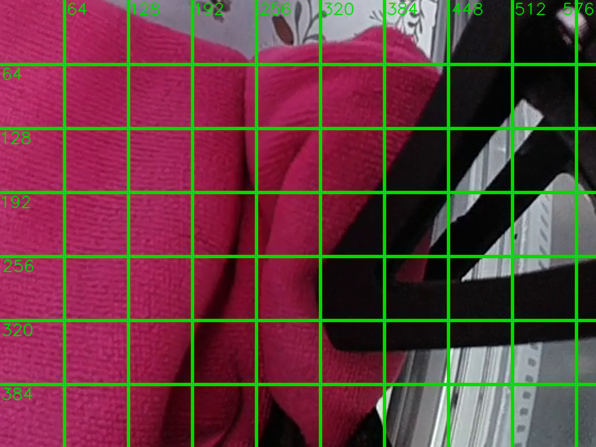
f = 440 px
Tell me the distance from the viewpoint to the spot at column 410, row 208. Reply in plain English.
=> In camera coordinates, the spot at column 410, row 208 has a depth of 0.07 m.
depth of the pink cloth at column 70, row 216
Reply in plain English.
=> The pink cloth at column 70, row 216 is at a depth of 0.08 m.
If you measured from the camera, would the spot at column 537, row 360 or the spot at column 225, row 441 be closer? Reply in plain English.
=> In this photo, of the spot at column 537, row 360 and the spot at column 225, row 441, the one closer to the camera is the spot at column 225, row 441.
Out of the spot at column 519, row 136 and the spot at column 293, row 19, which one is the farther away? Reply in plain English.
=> Seen from the camera, of the spot at column 519, row 136 and the spot at column 293, row 19 the further one is the spot at column 519, row 136.
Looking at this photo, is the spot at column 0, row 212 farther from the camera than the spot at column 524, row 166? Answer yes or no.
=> no
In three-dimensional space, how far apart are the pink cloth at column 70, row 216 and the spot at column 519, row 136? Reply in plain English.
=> Straight-line distance, the pink cloth at column 70, row 216 to the spot at column 519, row 136: 0.27 m.
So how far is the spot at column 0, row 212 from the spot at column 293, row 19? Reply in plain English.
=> The spot at column 293, row 19 lies at a distance from the spot at column 0, row 212 of about 0.11 m.
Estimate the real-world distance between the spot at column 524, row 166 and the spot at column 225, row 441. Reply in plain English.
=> The Euclidean distance from the spot at column 524, row 166 to the spot at column 225, row 441 measures 0.10 m.
